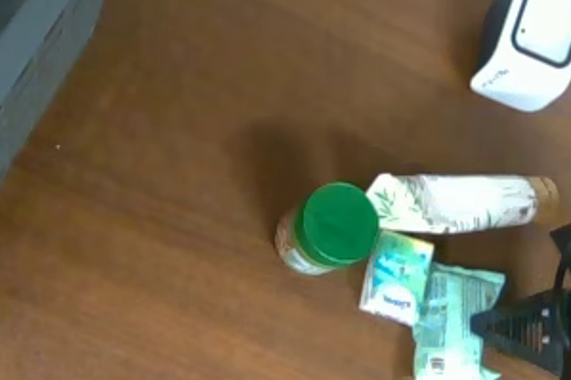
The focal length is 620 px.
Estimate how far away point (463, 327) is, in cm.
54.7
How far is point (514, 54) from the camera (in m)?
0.63
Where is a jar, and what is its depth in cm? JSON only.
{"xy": [327, 230], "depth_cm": 50.1}
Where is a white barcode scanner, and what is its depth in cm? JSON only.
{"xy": [535, 21], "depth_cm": 64.1}
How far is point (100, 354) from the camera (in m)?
0.50
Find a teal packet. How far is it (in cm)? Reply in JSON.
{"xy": [463, 289], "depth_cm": 56.1}
